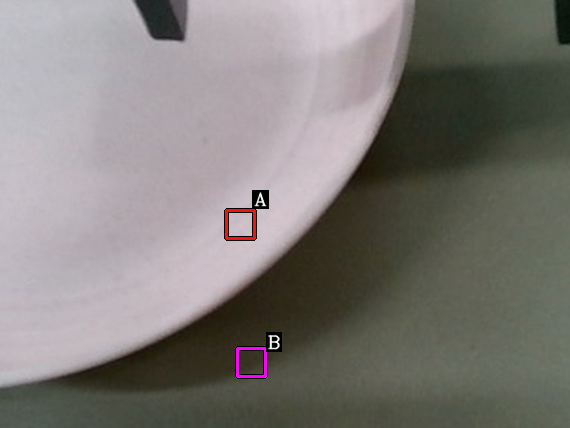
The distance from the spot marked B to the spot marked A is 0.033 meters.
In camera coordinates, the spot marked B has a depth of 0.168 meters.
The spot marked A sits 0.174 meters from the camera.
